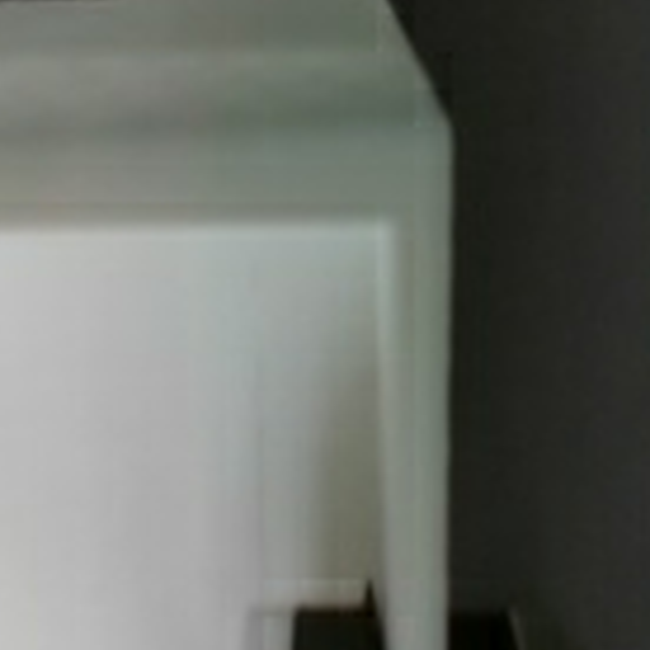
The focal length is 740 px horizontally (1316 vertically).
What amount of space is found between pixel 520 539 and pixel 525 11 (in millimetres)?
77

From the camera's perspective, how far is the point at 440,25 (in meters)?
0.173

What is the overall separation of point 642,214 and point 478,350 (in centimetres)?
4.4

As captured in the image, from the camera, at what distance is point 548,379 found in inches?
7.39

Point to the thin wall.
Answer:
(416,365)

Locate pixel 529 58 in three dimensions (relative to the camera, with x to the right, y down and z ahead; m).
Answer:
(0.049, -0.036, 0.174)

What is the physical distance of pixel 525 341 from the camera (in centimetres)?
18.6

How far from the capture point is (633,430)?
19.0 cm

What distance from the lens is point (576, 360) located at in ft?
0.613

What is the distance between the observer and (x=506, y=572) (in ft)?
0.646

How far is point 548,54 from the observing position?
17.4 centimetres

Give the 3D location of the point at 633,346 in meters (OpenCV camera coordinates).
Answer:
(0.078, 0.003, 0.186)

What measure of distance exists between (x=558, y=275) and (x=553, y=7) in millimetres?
37

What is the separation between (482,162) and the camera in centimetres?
17.8
